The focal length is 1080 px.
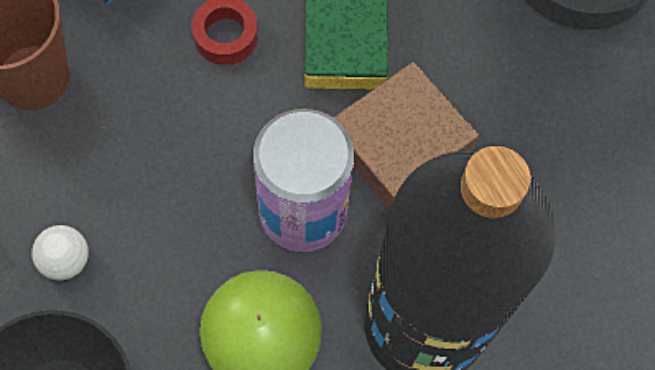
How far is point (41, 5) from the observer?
0.80 m

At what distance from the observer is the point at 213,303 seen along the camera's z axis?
0.73m

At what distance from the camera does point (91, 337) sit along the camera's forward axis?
756 millimetres

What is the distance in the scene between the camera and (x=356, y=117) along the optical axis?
80.7cm

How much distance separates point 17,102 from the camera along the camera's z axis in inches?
32.37

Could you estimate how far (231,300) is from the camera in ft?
2.36

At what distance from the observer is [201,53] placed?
855 millimetres

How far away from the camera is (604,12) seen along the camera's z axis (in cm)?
84.7

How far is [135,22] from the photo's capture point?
0.87 meters
